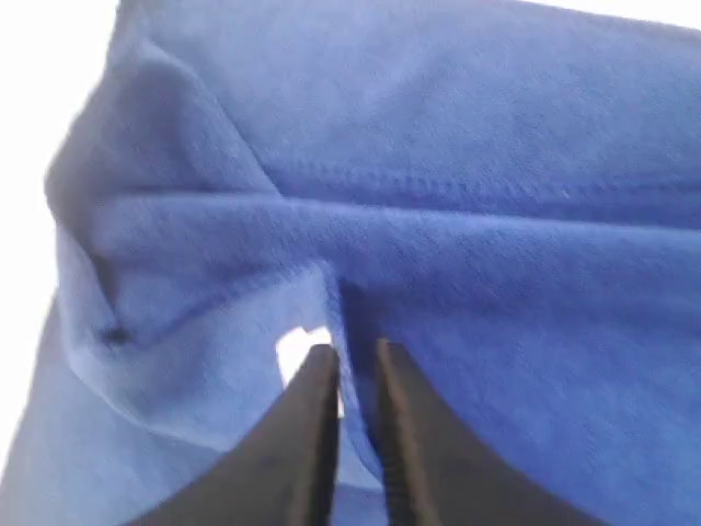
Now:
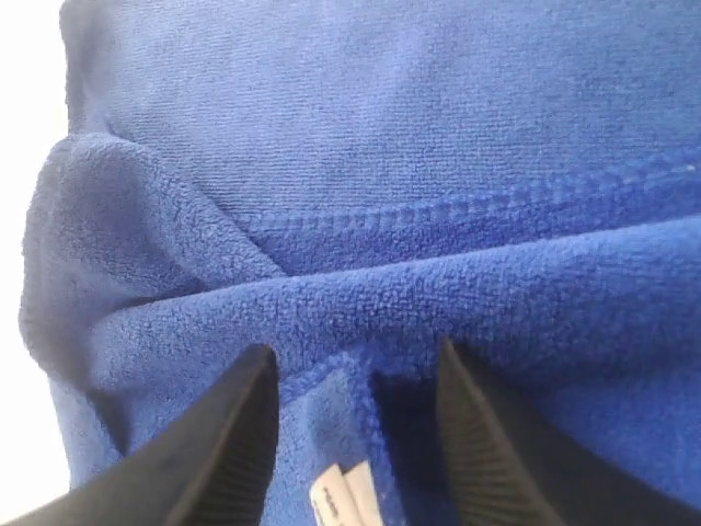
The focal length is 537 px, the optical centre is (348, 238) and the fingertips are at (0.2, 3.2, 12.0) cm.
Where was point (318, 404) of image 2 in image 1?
[294, 290]
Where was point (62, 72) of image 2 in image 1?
out of view
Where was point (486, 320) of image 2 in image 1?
[424, 257]
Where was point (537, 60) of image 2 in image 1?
[493, 99]
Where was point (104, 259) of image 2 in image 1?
[136, 149]
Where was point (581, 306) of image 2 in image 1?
[483, 260]
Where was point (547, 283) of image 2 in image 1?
[466, 241]
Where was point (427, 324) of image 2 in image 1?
[384, 252]
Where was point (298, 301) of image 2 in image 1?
[296, 220]
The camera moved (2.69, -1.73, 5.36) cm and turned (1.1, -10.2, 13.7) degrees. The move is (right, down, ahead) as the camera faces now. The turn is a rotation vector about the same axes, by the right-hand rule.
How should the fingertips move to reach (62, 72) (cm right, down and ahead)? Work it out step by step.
Same point in image 1: out of view, so can't triangulate
Estimated depth ≈ 20.5 cm
Right of the camera ≈ -10.7 cm
Down from the camera ≈ -6.2 cm
From the fingertips = (right, down, depth) − fingertips = (-10.7, -6.2, 20.5) − (0.2, 3.2, 12.0) = (-10.9, -9.4, 8.5) cm
If I closed now, would that point be between the fingertips? no
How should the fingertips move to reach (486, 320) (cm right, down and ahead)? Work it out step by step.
Same point in image 1: (424, 257)
Lens distortion: small
Without the rotation = (424, 257) rotated by (-1.1, 10.2, -13.7) degrees = (528, 237)
Disparity in y = 237 − 320 = -83 px
Pixels from centre = 237 − 238 = -1 px
Depth = (focal length × move down − pixels from centre × move ahead) / disparity = (537 × (-1.73) − (-1) × 5.36) / (-83) = (-929.01 − (-5.36)) / (-83) = -923.65 / (-83) = 11.1 cm
Right of the camera = (x − centre x) × depth / focal length = (486 − 348) × 11.1 / 537 = 2.9 cm
Down from the camera = (y − centre y) × depth / focal length = (320 − 238) × 11.1 / 537 = 1.7 cm
From the fingertips = (right, down, depth) − fingertips = (2.9, 1.7, 11.1) − (0.2, 3.2, 12.0) = (2.7, -1.5, -0.9) cm
If I closed now, would that point be between the fingertips? maybe
